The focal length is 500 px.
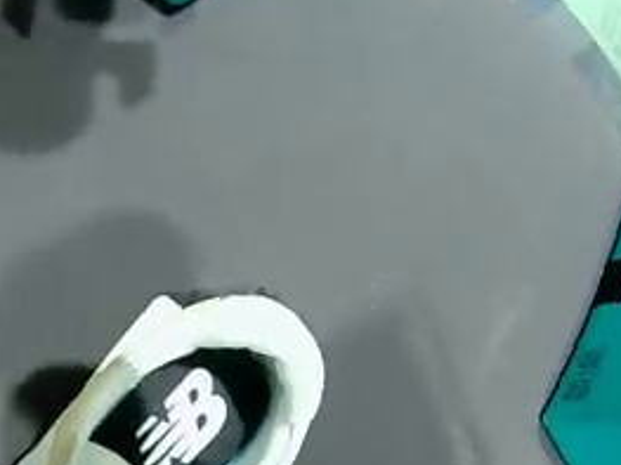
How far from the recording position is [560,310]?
384mm

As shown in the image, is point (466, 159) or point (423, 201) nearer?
point (423, 201)

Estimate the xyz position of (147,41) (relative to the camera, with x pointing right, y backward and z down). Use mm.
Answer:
(-99, -302, -130)

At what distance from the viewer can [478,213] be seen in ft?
1.209

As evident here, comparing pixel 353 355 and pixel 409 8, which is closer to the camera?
pixel 353 355

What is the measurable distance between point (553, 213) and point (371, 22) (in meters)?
0.219

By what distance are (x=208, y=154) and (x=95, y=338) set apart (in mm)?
127

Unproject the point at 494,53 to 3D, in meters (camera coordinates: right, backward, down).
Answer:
(0.183, -0.442, -0.176)

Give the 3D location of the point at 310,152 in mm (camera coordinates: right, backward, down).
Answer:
(1, -322, -52)

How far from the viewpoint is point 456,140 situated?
38.1 centimetres

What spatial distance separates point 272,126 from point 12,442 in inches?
9.55

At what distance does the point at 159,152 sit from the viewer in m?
0.283

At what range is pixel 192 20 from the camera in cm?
32.0

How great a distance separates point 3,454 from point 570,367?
0.410 meters

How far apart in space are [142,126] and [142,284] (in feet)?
0.317

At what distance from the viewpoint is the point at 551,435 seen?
1.128ft

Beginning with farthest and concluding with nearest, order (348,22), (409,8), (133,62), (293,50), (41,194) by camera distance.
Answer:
(409,8) → (348,22) → (293,50) → (133,62) → (41,194)

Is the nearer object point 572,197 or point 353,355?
point 353,355

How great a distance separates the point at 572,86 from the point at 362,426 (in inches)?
17.29

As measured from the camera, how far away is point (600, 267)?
42.5 cm

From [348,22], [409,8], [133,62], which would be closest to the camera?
[133,62]

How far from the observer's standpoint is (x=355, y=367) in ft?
0.966

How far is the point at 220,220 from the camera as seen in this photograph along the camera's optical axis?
28.5 cm
